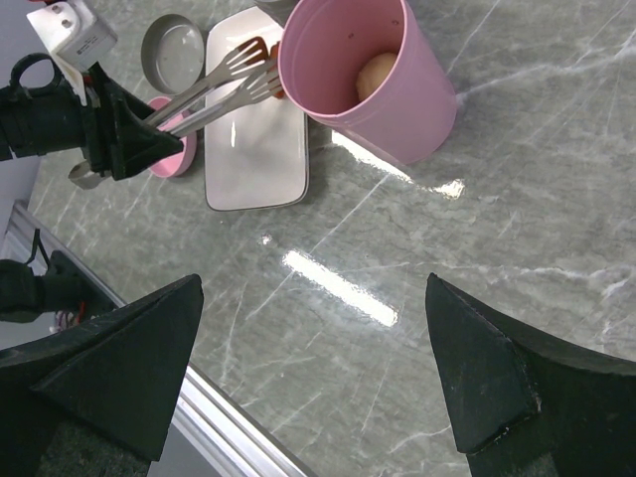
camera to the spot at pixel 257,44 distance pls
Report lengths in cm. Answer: approx. 42.8 cm
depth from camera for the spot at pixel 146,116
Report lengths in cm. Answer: approx. 44.0 cm
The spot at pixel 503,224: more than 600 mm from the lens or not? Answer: no
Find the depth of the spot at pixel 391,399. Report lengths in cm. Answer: approx. 40.4 cm
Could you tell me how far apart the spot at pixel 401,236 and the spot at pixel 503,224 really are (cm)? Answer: approx. 9.8 cm
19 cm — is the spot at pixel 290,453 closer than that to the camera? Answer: no
